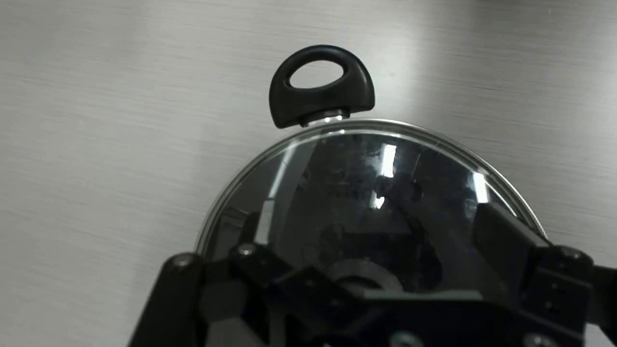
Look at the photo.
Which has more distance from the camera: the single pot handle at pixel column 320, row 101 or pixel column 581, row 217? Pixel column 581, row 217
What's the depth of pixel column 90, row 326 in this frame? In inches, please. 15.4 in
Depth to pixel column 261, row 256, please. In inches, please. 4.4 in
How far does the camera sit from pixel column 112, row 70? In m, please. 0.440 m
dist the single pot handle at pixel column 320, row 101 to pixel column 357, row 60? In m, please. 0.041 m
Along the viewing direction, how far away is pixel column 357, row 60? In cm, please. 27.0 cm
